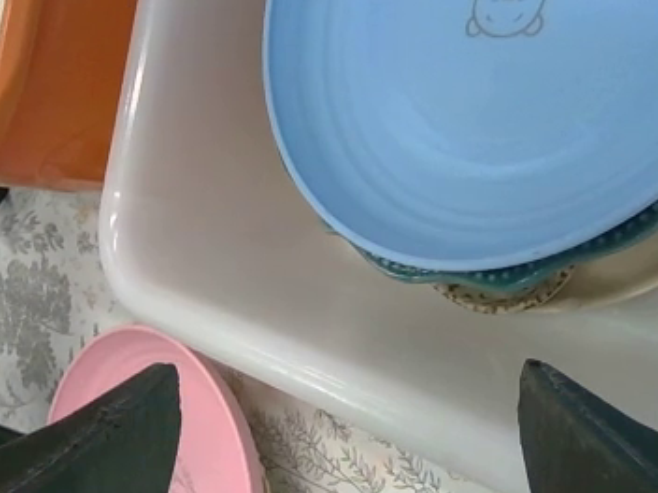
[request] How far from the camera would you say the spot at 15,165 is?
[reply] 0.339 m
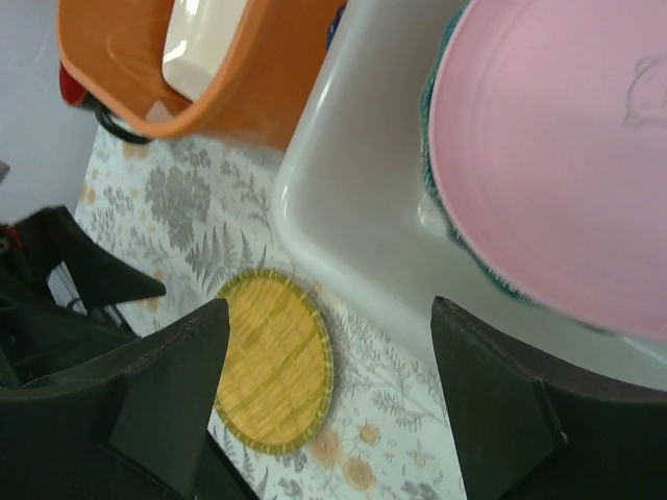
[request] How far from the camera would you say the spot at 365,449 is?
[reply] 0.351 m
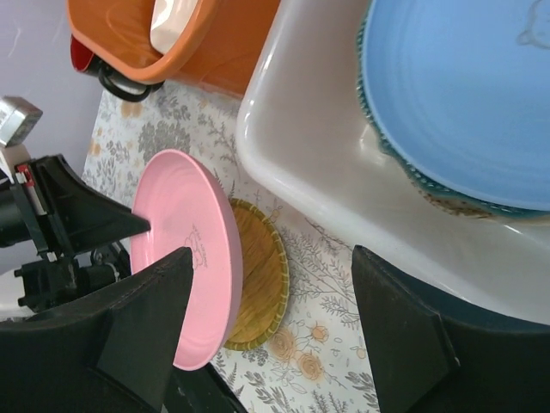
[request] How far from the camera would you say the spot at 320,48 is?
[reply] 0.247 m
